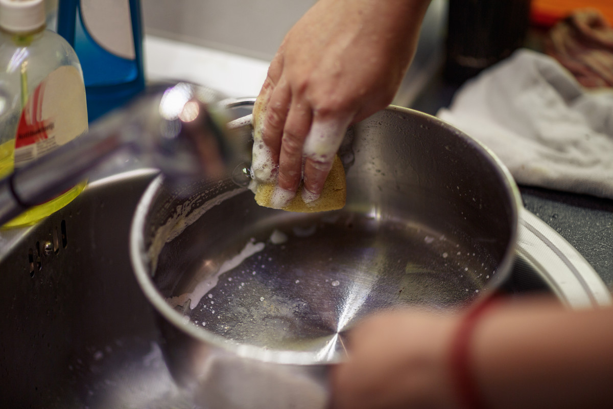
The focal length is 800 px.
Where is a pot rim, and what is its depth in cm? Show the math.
Pixel: (295, 356)
Opposite edges: (144, 294), (518, 202)
Span in the image = √((518 - 144)² + (294 - 202)²) = 385 px
Real span ≈ 21.1 cm
Distance = focal length × real span / span in the image = 800 × 21.1 / 385 = 43.8 cm
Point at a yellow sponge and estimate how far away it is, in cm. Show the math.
Pixel: (321, 203)
Opposite edges: (255, 201), (346, 187)
Span in the image = √((346 - 255)² + (201 - 187)²) = 92 px
Real span ≈ 6.7 cm
Distance = focal length × real span / span in the image = 800 × 6.7 / 92 = 58.3 cm
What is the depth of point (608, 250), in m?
0.587
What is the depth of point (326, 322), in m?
0.571
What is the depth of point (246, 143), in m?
0.571
